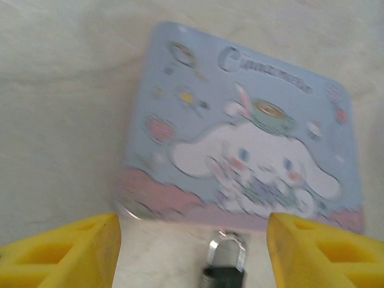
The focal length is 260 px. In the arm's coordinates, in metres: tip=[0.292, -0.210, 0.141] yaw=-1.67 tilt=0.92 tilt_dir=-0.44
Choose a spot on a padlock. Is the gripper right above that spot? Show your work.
Padlock: at (224, 264)
Where the gripper would land: (129, 232)
Offset right in the picture ≈ 0.079 m
Offset up in the picture ≈ -0.024 m
Picture right, in the arm's axes = (cos(yaw), sin(yaw)) = (cos(-1.67), sin(-1.67)) = (-0.099, -0.995)
Picture up, in the arm's axes = (-sin(yaw), cos(yaw)) = (0.995, -0.099)
Move = offset right × picture right + offset up × picture up = 0.079 × (-0.099, -0.995) + (-0.024) × (0.995, -0.099) = (-0.032, -0.076) m
New position = tip + move = (0.292, -0.210) + (-0.032, -0.076) = (0.260, -0.286) m
Length of the move = √((-0.032)² + (-0.076)²) = 0.082 m
Lined up (within 0.02 m)? 0.082 ≥ 0.02, so no
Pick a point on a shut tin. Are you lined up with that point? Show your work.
Shut tin: at (249, 128)
Where the gripper would land: (129, 232)
Offset right in the picture ≈ 0.059 m
Offset up in the picture ≈ 0.064 m
Picture right, in the arm's axes = (cos(yaw), sin(yaw)) = (cos(-1.67), sin(-1.67)) = (-0.099, -0.995)
Picture up, in the arm's axes = (-sin(yaw), cos(yaw)) = (0.995, -0.099)
Move = offset right × picture right + offset up × picture up = 0.059 × (-0.099, -0.995) + 0.064 × (0.995, -0.099) = (0.058, -0.065) m
New position = tip + move = (0.292, -0.210) + (0.058, -0.065) = (0.350, -0.275) m
Length of the move = √(0.058² + (-0.065)²) = 0.087 m
Lined up (within 0.02 m)? 0.087 ≥ 0.02, so no
